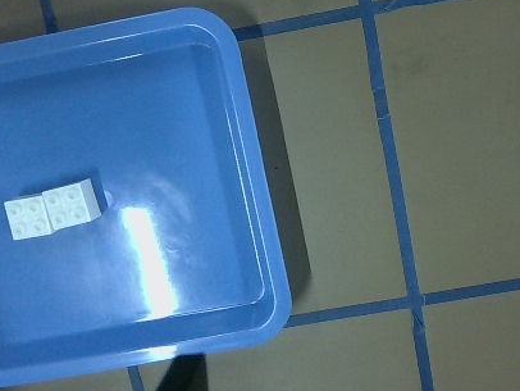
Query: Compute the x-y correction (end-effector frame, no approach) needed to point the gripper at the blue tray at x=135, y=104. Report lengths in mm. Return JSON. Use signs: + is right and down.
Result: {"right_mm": -176, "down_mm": -58}
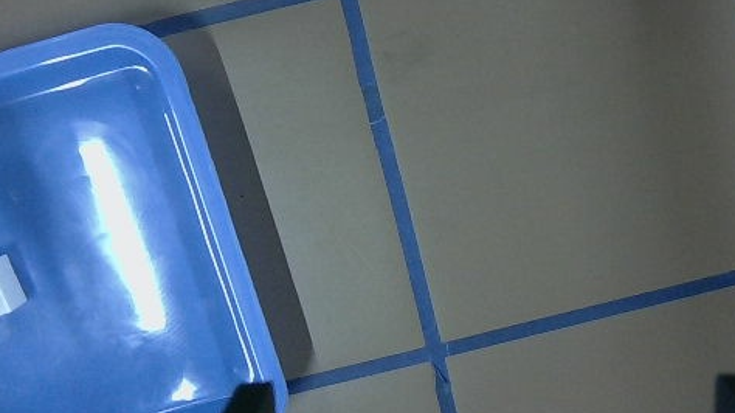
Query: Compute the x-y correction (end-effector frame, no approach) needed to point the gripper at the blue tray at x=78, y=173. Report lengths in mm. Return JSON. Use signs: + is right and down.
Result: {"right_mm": -230, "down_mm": -3}
